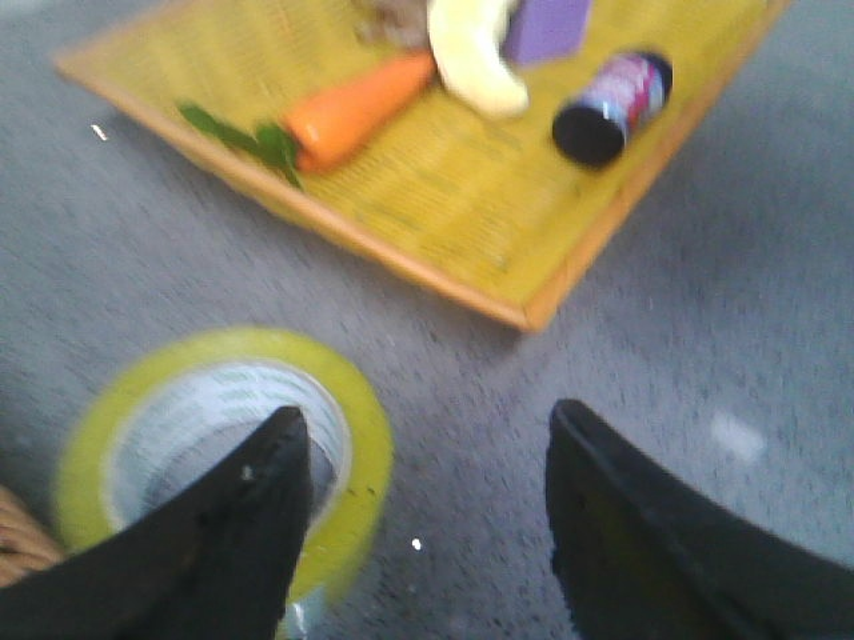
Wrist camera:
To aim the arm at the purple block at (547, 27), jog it 9cm right and 8cm up.
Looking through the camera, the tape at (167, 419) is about 27cm away.
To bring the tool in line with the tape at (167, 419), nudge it left.
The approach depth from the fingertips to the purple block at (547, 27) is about 40cm.
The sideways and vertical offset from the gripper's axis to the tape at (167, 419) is 10cm left and 7cm down.
